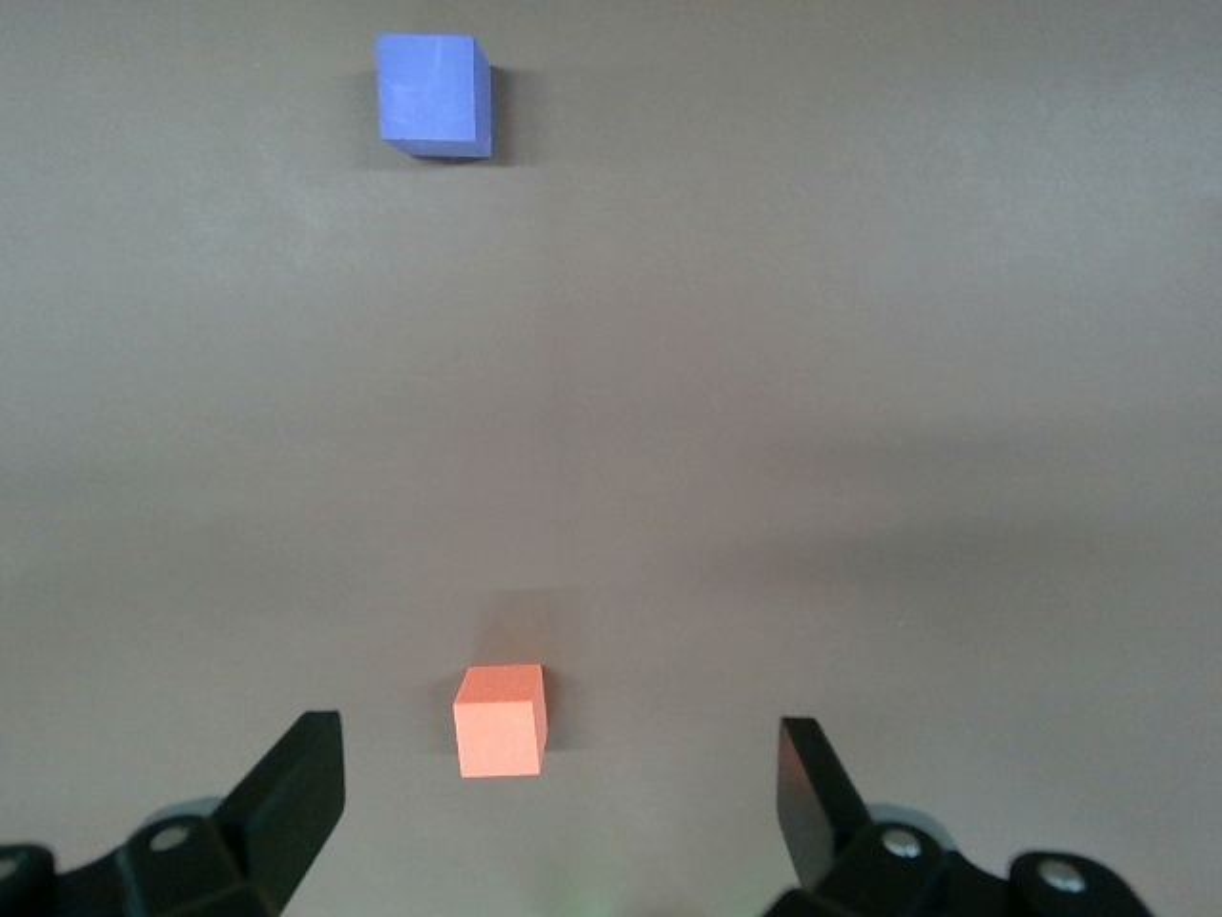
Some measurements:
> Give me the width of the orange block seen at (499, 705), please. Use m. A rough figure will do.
~0.07 m
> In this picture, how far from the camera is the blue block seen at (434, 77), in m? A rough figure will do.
~0.45 m
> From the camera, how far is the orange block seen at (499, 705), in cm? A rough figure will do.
~55 cm
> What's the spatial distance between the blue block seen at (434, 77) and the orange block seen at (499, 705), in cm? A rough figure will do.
~43 cm
